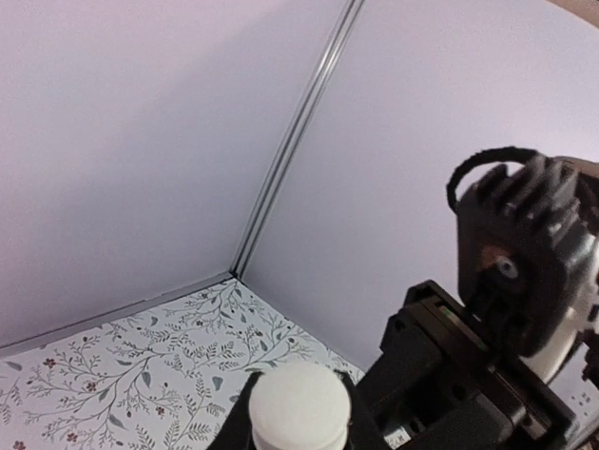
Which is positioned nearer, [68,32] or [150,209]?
[68,32]

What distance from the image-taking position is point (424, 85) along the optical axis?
59.6 cm

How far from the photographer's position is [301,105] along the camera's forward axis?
0.708 meters

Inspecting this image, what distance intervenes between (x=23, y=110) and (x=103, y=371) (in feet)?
1.224

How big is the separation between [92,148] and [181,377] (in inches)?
14.44

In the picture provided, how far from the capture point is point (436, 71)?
0.579 m

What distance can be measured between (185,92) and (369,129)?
1.288 ft

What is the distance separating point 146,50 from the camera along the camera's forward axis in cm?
34.2

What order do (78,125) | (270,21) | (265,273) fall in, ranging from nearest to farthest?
(78,125)
(270,21)
(265,273)

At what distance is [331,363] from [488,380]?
0.601 meters

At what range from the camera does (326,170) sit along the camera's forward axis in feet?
2.370

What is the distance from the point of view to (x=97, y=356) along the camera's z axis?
410 mm

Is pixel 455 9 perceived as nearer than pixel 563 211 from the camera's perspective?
No

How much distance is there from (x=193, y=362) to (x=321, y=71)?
0.653 metres

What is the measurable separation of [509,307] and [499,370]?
0.044 m

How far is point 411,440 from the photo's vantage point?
8.8 cm

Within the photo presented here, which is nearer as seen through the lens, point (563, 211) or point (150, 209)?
point (563, 211)

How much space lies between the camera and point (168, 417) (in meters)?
0.383

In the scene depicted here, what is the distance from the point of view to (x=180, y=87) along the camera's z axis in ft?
1.386

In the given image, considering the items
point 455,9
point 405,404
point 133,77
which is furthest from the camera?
point 455,9

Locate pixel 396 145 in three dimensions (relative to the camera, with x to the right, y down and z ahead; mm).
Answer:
(203, -166, 641)

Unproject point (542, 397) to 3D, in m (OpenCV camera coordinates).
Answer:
(0.091, 0.065, 0.086)

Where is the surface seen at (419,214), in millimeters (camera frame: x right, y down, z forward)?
(248, -21, 637)
